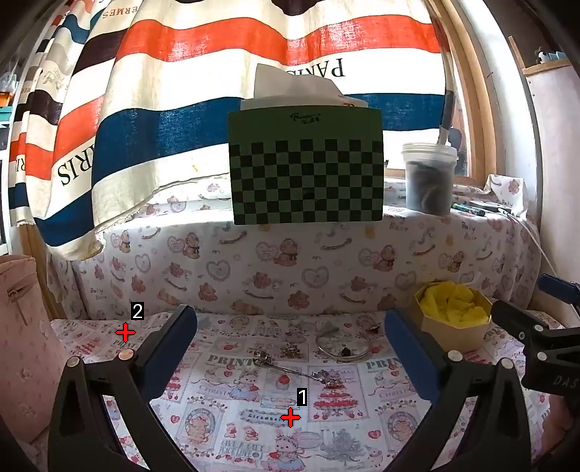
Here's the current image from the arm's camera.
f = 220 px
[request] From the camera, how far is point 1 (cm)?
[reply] 14.8 cm
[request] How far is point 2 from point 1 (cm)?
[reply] 28.0 cm
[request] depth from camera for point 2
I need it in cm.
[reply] 25.8 cm
